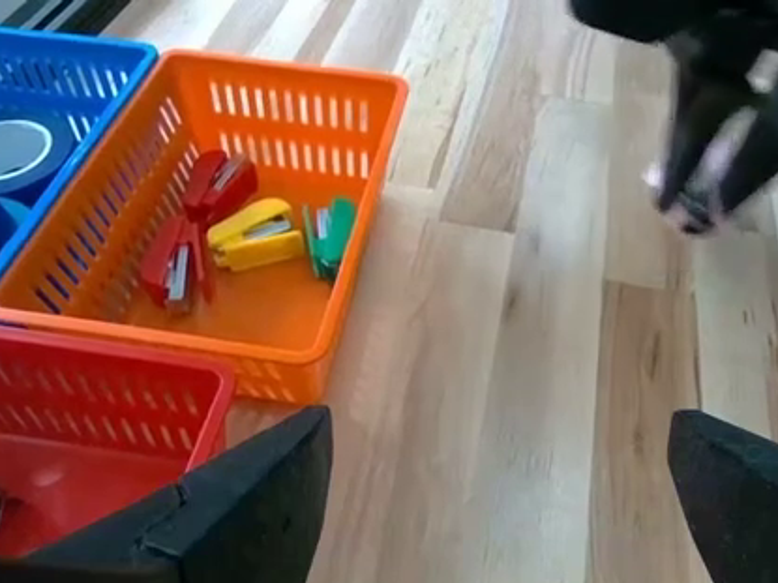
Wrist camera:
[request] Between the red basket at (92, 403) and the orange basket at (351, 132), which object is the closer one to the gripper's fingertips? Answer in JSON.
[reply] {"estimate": "red basket"}
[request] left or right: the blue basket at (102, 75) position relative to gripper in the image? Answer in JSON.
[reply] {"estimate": "left"}
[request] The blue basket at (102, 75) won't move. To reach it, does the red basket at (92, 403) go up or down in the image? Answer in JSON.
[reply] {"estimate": "up"}
